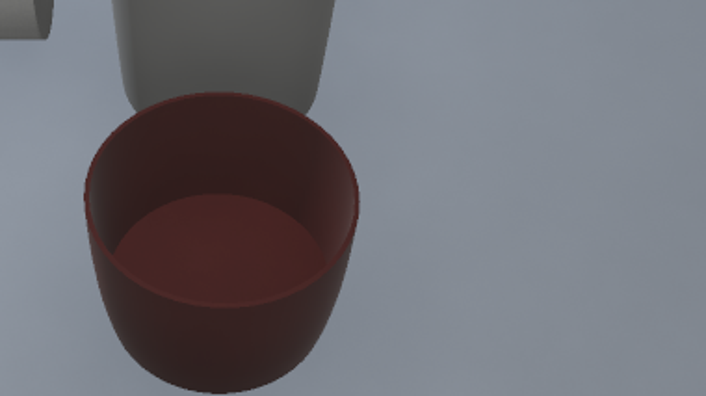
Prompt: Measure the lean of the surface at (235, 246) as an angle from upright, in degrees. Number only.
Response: 90

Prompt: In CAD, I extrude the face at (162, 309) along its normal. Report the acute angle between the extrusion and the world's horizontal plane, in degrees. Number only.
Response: 0

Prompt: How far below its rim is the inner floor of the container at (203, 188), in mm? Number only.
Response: 37

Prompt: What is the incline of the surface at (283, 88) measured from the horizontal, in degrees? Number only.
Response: 88

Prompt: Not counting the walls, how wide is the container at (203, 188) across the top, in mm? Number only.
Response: 62

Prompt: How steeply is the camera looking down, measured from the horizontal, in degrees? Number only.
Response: 51

